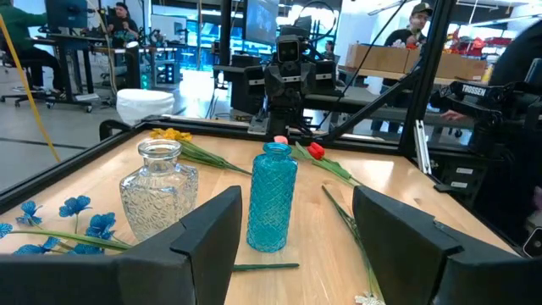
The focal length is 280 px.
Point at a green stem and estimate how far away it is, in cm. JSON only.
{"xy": [95, 241], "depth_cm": 28.4}
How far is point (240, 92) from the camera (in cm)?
135.3
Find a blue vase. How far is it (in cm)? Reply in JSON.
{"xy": [275, 165], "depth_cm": 30.9}
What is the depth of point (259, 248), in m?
0.348
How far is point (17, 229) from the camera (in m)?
0.340
